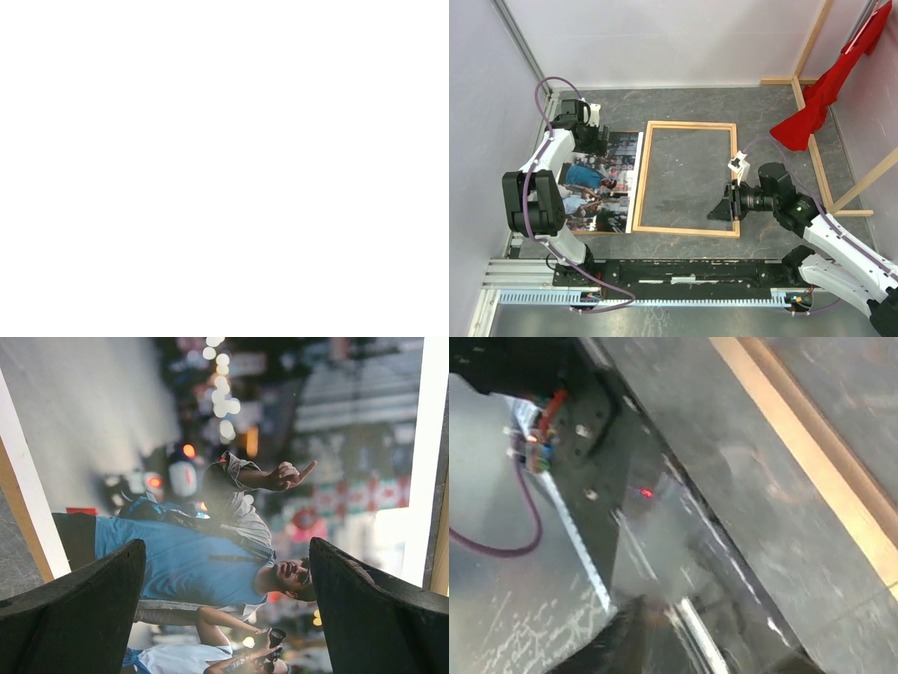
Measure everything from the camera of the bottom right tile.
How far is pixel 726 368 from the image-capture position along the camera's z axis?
0.366 m

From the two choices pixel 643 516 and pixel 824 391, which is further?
pixel 643 516

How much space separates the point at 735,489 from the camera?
0.353 m

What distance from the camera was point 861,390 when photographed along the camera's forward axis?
0.292 meters

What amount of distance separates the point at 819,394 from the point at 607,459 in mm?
195

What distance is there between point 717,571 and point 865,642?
0.109 metres

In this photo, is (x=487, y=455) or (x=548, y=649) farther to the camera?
(x=487, y=455)

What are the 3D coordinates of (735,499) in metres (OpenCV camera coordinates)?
(0.039, -0.003, 0.352)

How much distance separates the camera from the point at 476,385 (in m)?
0.449

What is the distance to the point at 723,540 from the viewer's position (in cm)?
35.6

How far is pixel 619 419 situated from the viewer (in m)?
0.446

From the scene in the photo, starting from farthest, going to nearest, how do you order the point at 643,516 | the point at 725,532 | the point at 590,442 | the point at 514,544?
1. the point at 514,544
2. the point at 590,442
3. the point at 643,516
4. the point at 725,532

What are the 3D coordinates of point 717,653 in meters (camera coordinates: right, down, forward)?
(0.028, 0.095, 0.351)

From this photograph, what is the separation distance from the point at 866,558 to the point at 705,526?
132mm

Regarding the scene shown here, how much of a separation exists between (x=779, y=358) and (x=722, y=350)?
3.4cm

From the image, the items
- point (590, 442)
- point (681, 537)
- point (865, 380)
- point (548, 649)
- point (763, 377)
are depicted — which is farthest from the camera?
point (548, 649)

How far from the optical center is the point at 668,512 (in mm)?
395

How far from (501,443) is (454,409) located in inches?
5.69

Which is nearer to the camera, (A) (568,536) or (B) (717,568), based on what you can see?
(B) (717,568)

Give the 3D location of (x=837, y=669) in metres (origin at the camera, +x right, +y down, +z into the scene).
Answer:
(0.087, 0.087, 0.288)

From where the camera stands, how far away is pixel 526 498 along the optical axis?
54.5 cm

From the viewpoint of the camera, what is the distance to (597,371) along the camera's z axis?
468 mm

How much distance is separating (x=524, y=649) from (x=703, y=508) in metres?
0.263
